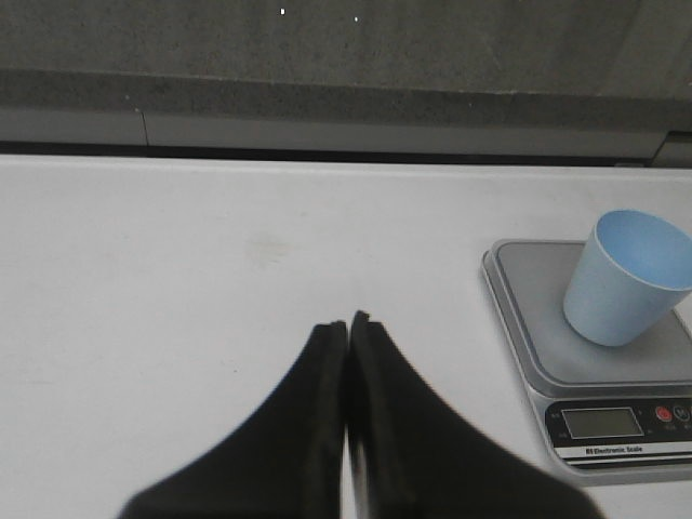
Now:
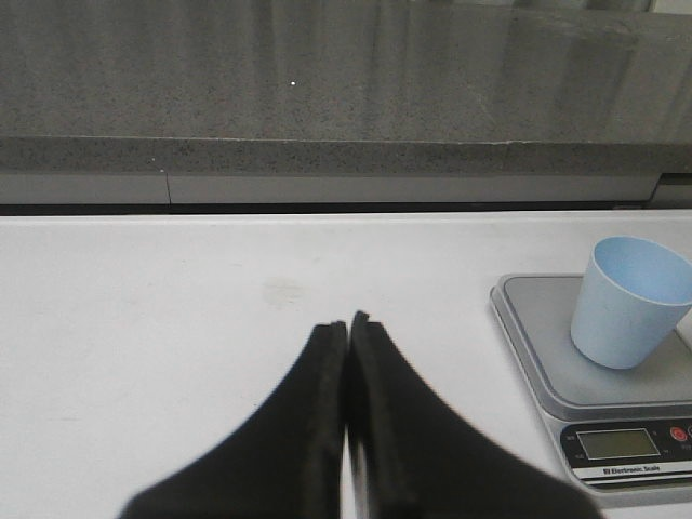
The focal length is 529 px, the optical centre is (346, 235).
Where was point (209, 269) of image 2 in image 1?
[189, 221]
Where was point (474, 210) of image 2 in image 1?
[470, 162]
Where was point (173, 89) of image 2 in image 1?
[149, 14]
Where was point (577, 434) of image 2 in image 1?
[562, 411]
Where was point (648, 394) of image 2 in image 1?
[636, 373]
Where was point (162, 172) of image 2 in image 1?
[137, 111]
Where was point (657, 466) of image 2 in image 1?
[640, 447]
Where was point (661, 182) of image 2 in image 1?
[667, 139]
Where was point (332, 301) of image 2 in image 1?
[320, 261]
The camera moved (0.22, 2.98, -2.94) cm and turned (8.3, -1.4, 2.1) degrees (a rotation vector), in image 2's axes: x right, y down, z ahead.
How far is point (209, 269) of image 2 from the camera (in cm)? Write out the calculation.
Match in image 1: (189, 221)
Lens distortion: small
With the camera's turn undone = (189, 221) rotated by (-8.3, 1.4, -2.1) degrees = (203, 303)
Shift in y = 303 - 269 = 34 px
Pixels from centre = 303 - 235 = 68 px
Depth = (focal length * move down - pixels from centre * move ahead) / shift = (529 * 2.98 - 68 * (-2.94)) / 34 = (1576.42 - (-199.92)) / 34 = 1776.34 / 34 = 52.2 cm
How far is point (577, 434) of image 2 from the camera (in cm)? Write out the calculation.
Match in image 1: (562, 411)
Lens distortion: small
With the camera's turn undone = (562, 411) rotated by (-8.3, 1.4, -2.1) degrees = (599, 494)
Shift in y = 494 - 434 = 60 px
Pixels from centre = 494 - 235 = 259 px
Depth = (focal length * move down - pixels from centre * move ahead) / shift = (529 * 2.98 - 259 * (-2.94)) / 60 = (1576.42 - (-761.46)) / 60 = 2337.88 / 60 = 39.0 cm
